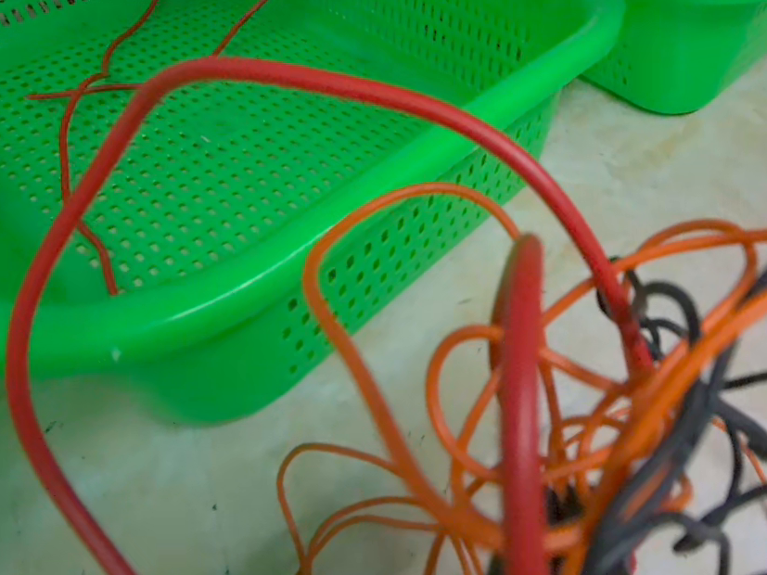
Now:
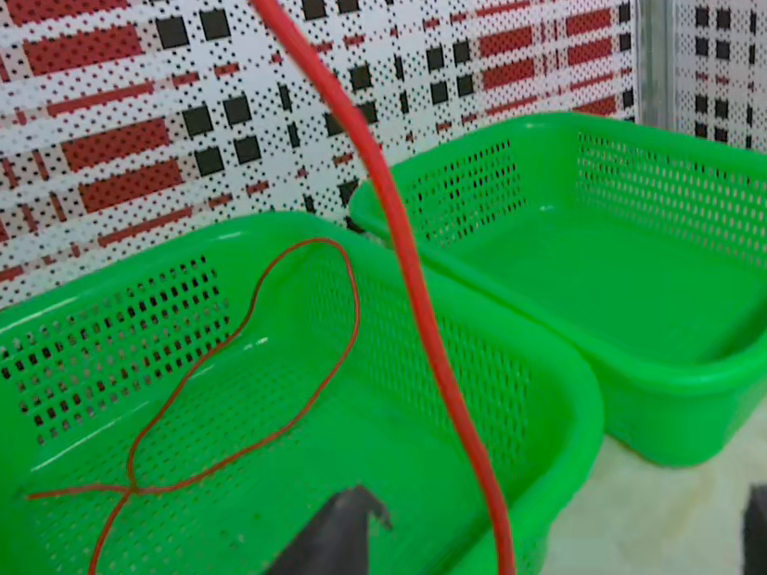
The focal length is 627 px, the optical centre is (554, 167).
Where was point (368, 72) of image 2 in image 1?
out of view
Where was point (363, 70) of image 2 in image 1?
out of view
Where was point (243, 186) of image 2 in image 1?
out of view
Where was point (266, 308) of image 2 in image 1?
out of view
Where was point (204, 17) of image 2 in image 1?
out of view
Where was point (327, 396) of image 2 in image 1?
[288, 35]
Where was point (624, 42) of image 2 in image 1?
out of view
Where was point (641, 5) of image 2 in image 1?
out of view
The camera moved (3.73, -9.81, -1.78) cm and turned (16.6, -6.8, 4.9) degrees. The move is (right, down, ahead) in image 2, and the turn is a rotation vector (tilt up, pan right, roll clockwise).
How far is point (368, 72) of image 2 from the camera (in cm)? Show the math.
Match in image 1: out of view, so can't triangulate
Depth: about 59.2 cm
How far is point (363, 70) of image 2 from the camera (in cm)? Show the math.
Match in image 1: out of view, so can't triangulate
Depth: about 58.6 cm
